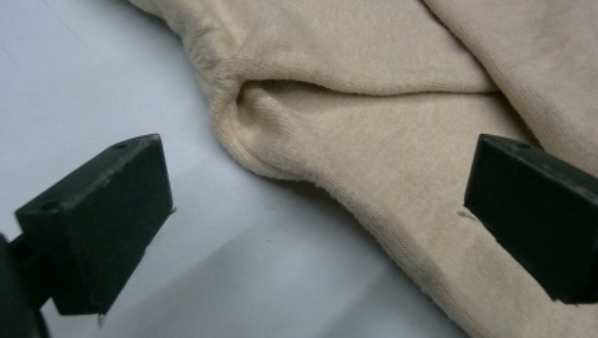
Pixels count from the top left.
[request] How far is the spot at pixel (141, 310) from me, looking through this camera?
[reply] 4.0 in.
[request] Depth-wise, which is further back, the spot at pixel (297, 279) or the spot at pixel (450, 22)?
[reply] The spot at pixel (450, 22).
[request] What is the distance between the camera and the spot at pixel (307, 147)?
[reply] 4.8 in.
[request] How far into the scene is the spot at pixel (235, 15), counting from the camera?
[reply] 6.6 in.
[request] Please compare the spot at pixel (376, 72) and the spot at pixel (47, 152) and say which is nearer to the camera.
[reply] The spot at pixel (47, 152).
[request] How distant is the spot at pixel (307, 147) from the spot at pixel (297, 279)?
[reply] 1.9 in.
